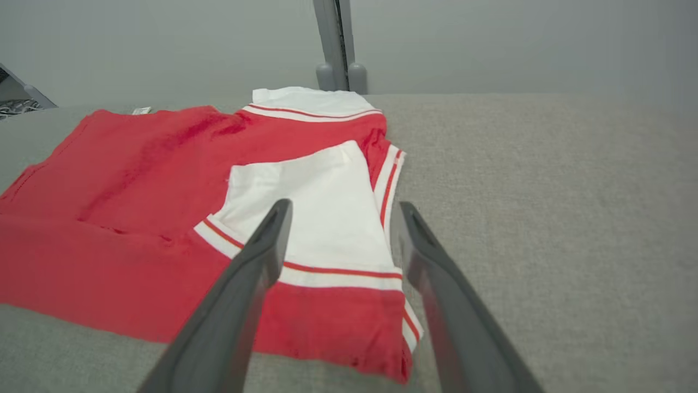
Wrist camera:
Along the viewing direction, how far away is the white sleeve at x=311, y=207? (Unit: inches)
About 8.3 inches.

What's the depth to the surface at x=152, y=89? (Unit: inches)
About 27.5 inches.

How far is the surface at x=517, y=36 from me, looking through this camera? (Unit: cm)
About 45.9 centimeters.

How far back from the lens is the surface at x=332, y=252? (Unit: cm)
About 18.5 centimeters.

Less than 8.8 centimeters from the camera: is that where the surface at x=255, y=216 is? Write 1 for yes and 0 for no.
0

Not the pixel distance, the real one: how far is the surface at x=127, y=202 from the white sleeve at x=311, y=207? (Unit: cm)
About 18.2 centimeters.

